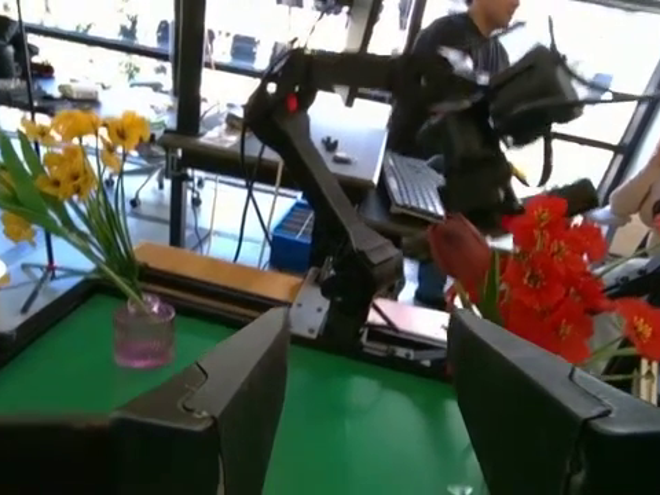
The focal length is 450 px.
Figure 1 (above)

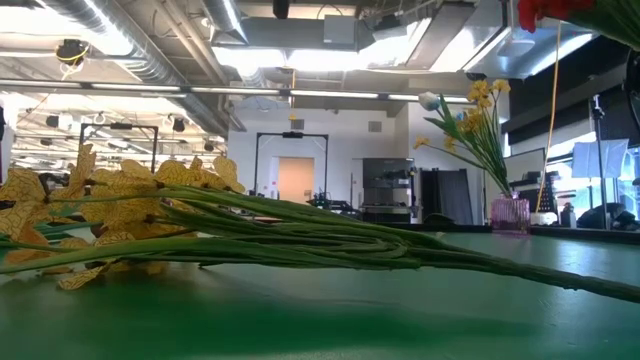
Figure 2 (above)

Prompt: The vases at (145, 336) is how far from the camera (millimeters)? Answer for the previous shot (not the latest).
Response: ~505mm

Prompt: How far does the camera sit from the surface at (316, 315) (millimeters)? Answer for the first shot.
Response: ~643mm

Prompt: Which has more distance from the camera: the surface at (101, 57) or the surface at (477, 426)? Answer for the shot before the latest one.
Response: the surface at (101, 57)

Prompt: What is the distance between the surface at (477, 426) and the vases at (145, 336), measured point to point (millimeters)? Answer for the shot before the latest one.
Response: ~486mm

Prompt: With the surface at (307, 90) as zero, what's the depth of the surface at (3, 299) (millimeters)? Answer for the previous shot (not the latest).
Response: ~1224mm

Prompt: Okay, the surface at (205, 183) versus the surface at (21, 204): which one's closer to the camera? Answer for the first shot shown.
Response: the surface at (21, 204)

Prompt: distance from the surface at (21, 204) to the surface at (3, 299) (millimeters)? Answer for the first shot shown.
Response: ~1805mm

